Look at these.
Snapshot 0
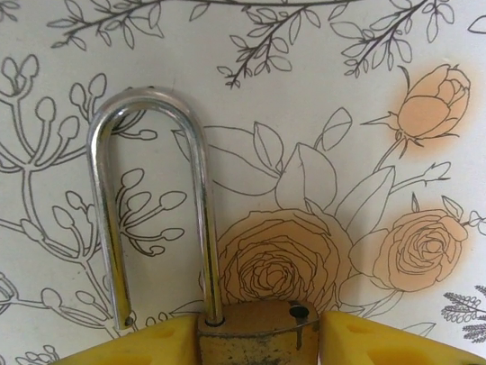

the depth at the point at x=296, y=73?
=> The camera is separated from the point at x=296, y=73 by 3.0 in.
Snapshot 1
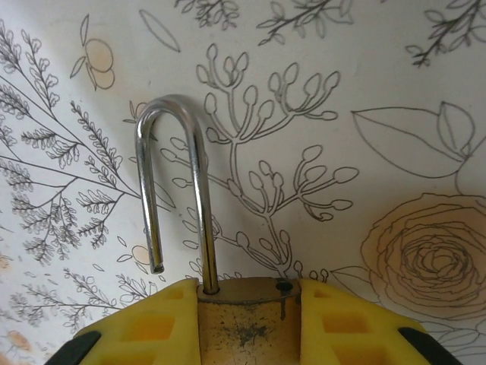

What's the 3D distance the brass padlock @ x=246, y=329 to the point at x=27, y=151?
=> Taking depth into account, the brass padlock @ x=246, y=329 and the point at x=27, y=151 are 4.0 in apart.
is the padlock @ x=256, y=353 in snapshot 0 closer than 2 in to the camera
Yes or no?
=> No.
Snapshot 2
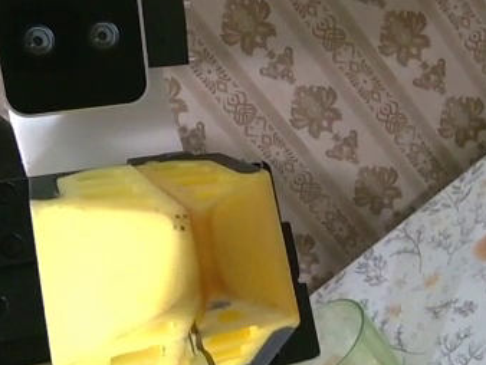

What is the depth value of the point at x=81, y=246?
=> The distance between the camera and the point at x=81, y=246 comes out to 3.9 in.
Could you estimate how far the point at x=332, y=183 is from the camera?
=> From the lens, the point at x=332, y=183 is about 29.0 in away.
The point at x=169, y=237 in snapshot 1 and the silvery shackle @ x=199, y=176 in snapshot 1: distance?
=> Between the point at x=169, y=237 in snapshot 1 and the silvery shackle @ x=199, y=176 in snapshot 1, the distance is 1.4 in.
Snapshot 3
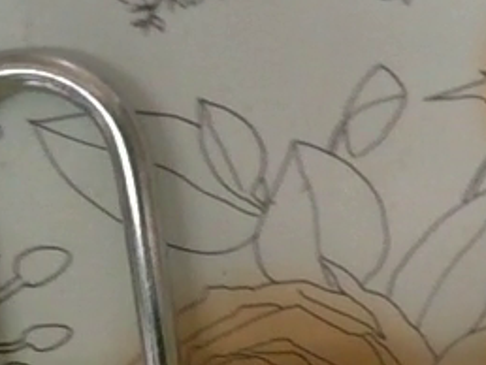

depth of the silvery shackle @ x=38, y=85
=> The image puts the silvery shackle @ x=38, y=85 at a depth of 3.2 in.
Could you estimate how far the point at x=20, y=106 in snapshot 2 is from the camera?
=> The camera sees the point at x=20, y=106 in snapshot 2 at a depth of 6.4 in.
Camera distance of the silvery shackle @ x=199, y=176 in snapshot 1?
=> Along the camera's viewing axis, the silvery shackle @ x=199, y=176 in snapshot 1 is 3.1 in out.
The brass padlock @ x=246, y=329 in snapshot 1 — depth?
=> The distance from the camera to the brass padlock @ x=246, y=329 in snapshot 1 is 3.0 in.
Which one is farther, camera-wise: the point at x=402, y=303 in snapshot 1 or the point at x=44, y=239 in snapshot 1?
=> Out of the point at x=402, y=303 in snapshot 1 and the point at x=44, y=239 in snapshot 1, the one further from the camera is the point at x=44, y=239 in snapshot 1.
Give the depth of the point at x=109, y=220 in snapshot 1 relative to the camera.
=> Judging by eye, the point at x=109, y=220 in snapshot 1 is 4.3 in from the camera.
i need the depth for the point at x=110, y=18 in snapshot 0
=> The camera sees the point at x=110, y=18 in snapshot 0 at a depth of 2.6 in.
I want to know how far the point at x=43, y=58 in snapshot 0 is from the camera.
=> Along the camera's viewing axis, the point at x=43, y=58 in snapshot 0 is 2.7 in out.
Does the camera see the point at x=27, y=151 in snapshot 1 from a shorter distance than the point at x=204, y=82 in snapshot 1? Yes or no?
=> No.
